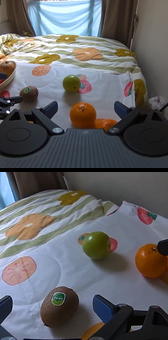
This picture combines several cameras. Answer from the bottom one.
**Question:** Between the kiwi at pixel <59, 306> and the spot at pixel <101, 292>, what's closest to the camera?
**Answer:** kiwi at pixel <59, 306>

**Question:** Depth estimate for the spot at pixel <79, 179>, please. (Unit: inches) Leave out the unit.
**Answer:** 47.4

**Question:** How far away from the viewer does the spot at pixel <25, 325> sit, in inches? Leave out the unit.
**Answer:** 8.0

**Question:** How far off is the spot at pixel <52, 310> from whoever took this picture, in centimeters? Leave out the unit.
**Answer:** 18.8

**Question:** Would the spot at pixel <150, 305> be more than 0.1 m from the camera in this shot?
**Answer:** yes

